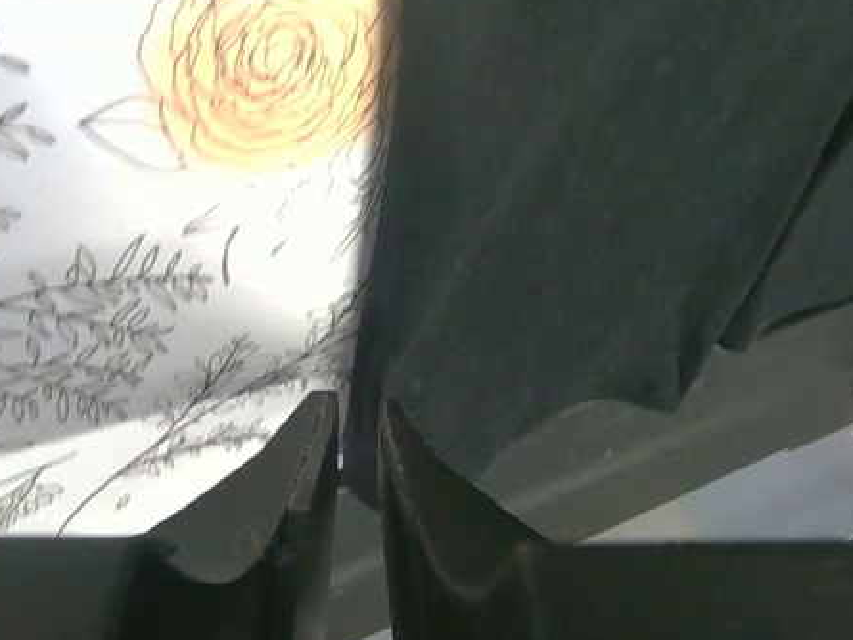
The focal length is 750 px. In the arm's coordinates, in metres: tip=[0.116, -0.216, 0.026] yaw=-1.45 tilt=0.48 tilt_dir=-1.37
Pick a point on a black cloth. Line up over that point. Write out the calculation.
Black cloth: pixel (691, 100)
Spot straight below the gripper: (322, 361)
Offset right in the image ~ 0.077 m
Offset up in the image ~ 0.044 m
Image right, in the arm's axes = (cos(yaw), sin(yaw)) = (cos(-1.45), sin(-1.45)) = (0.121, -0.993)
Image up, in the arm's axes = (-sin(yaw), cos(yaw)) = (0.993, 0.121)
Move = offset right * image right + offset up * image up = 0.077 * (0.121, -0.993) + 0.044 * (0.993, 0.121) = (0.053, -0.071) m
Target = tip + move = (0.116, -0.216) + (0.053, -0.071) = (0.169, -0.287) m
Distance to move = sqrt(0.053**2 + (-0.071)**2) = 0.089 m
Lined up before moving (within 0.02 m)? 0.089 >= 0.02, so no
